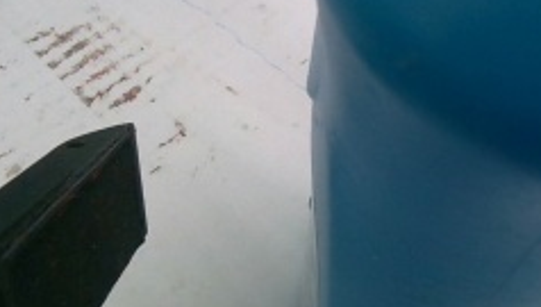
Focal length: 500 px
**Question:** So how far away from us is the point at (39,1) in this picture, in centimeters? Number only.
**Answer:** 27.9

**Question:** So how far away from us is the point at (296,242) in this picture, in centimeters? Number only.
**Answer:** 19.3

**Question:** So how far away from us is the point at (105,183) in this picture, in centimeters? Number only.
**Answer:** 8.3

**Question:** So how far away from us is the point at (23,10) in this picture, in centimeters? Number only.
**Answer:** 27.4

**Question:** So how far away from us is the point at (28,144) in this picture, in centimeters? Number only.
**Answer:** 22.4

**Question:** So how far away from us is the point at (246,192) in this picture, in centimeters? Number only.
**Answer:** 20.6

